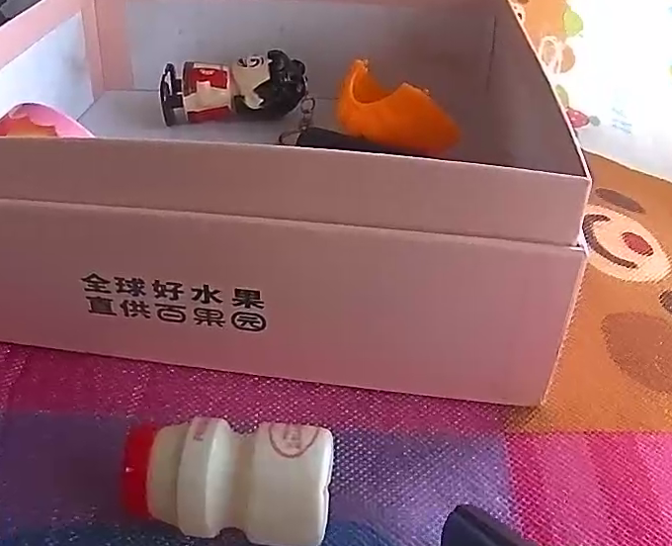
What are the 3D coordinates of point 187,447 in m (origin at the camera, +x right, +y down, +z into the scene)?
(-0.030, 0.036, 0.145)

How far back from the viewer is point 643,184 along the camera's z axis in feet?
1.116

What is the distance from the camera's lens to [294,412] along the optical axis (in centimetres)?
18.9

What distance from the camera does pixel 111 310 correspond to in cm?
18.9

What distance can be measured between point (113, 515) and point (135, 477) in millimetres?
20

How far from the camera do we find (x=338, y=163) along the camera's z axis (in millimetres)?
162

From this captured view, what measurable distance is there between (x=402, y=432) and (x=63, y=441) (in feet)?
0.286

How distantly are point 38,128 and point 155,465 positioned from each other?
115mm

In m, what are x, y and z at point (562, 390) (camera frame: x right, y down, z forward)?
(0.065, 0.032, 0.200)

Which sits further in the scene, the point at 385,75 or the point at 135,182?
the point at 385,75

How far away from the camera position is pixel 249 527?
14.4 centimetres

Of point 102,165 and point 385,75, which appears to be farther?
point 385,75

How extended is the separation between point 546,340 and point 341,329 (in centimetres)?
5.2

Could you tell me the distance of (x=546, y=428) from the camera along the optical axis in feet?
0.617

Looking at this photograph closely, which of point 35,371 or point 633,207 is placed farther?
point 633,207

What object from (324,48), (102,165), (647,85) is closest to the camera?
(102,165)

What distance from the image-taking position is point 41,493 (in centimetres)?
16.1

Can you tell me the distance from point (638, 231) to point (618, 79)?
5.44 inches

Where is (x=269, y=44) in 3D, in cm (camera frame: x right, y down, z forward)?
(-2.9, -10.8, 33.6)

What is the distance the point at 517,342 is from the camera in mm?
182

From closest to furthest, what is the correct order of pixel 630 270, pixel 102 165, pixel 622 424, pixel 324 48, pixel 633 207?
pixel 102 165 < pixel 622 424 < pixel 630 270 < pixel 633 207 < pixel 324 48

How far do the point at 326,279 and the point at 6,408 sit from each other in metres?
0.093

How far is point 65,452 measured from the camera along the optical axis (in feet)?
0.566
